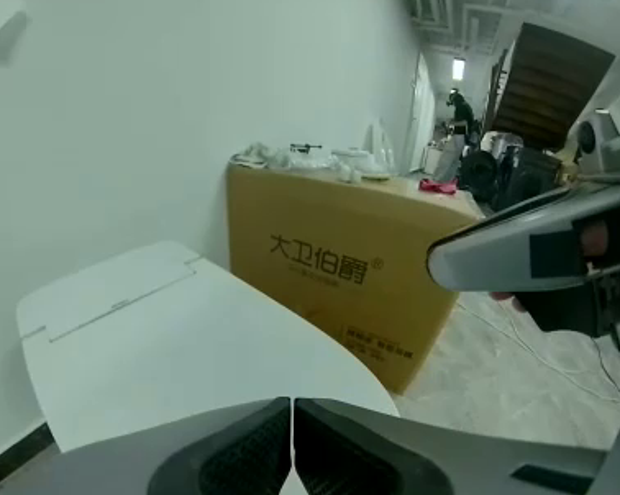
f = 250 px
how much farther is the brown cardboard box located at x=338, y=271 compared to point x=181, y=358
about 17.0 inches
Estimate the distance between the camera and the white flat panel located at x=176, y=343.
about 12.5 inches
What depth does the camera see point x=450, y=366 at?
about 35.4 inches
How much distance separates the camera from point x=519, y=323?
about 48.1 inches
